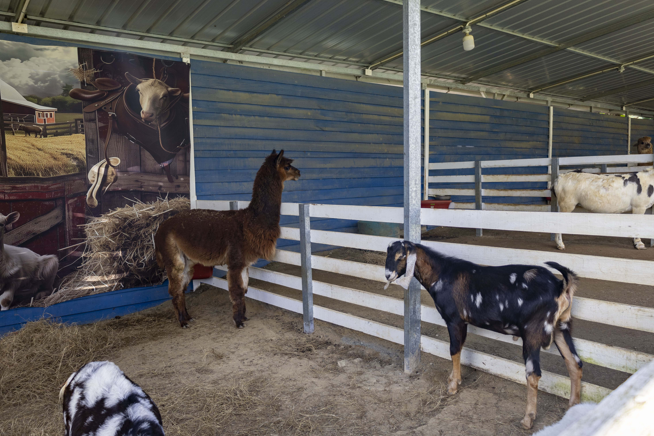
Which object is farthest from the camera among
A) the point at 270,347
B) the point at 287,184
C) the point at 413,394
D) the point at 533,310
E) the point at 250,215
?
the point at 287,184

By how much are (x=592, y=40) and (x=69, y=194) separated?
10.0 meters

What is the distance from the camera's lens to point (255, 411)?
3033 mm

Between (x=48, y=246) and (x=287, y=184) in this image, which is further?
(x=287, y=184)

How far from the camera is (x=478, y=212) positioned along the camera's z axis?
3.20 m

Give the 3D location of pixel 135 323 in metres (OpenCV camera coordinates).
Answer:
(-2.49, 1.37, 5.32)

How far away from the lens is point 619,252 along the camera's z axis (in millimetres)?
6311

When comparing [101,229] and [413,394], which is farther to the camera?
[101,229]

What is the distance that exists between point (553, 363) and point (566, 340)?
2.75 ft

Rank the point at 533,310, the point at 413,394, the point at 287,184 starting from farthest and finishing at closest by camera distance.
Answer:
the point at 287,184 → the point at 413,394 → the point at 533,310

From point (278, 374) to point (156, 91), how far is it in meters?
4.40

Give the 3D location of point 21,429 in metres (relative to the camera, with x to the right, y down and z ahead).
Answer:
(-2.17, 1.51, 2.88)

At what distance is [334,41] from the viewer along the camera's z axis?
7.51 m

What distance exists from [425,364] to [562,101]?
48.5 feet

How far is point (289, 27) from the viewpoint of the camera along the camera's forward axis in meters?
6.75

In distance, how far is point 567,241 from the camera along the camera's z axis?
297 inches

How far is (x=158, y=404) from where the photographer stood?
316 cm

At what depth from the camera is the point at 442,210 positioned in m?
3.49

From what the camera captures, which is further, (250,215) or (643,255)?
(643,255)

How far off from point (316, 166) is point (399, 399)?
5280 mm

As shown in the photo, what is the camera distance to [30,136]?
16.3ft

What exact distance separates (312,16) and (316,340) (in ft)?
15.8

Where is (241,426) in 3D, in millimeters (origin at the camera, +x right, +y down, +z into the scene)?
(-589, 1439, 2848)
